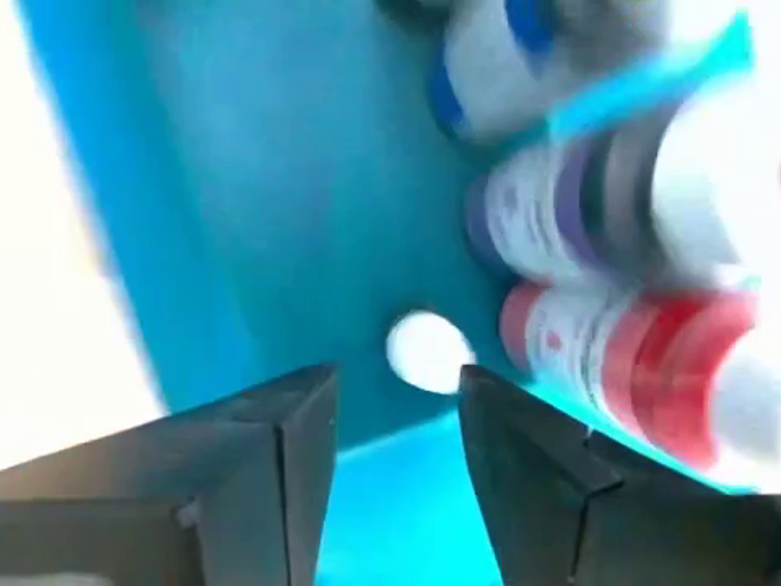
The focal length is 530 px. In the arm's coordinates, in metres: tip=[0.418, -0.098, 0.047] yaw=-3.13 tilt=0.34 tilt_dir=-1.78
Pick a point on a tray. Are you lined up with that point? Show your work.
Tray: at (394, 391)
Going straight down, the gripper lands at: (382, 361)
Gap right in the image ≈ 0.005 m
Gap up in the image ≈ -0.010 m
Image right, in the arm's axes = (cos(yaw), sin(yaw)) = (cos(-3.13), sin(-3.13)) = (-1.000, -0.012)
Image up, in the arm's axes = (-sin(yaw), cos(yaw)) = (0.012, -1.000)
Move = gap right × image right + gap up × image up = 0.005 × (-1.000, -0.012) + (-0.010) × (0.012, -1.000) = (-0.005, 0.010) m
Target = tip + move = (0.418, -0.098) + (-0.005, 0.010) = (0.413, -0.088) m
Distance to move = √((-0.005)² + 0.010²) = 0.011 m
Lined up (within 0.02 m)? 0.011 < 0.02, so yes
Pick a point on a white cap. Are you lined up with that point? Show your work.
White cap: at (427, 349)
Going straight down, the gripper lands at: (382, 361)
Gap right in the image ≈ 0.010 m
Gap up in the image ≈ 0.005 m
Image right, in the arm's axes = (cos(yaw), sin(yaw)) = (cos(-3.13), sin(-3.13)) = (-1.000, -0.012)
Image up, in the arm's axes = (-sin(yaw), cos(yaw)) = (0.012, -1.000)
Move = gap right × image right + gap up × image up = 0.010 × (-1.000, -0.012) + 0.005 × (0.012, -1.000) = (-0.010, -0.005) m
Target = tip + move = (0.418, -0.098) + (-0.010, -0.005) = (0.408, -0.103) m
Distance to move = √((-0.010)² + (-0.005)²) = 0.011 m
Lined up (within 0.02 m)? 0.011 < 0.02, so yes
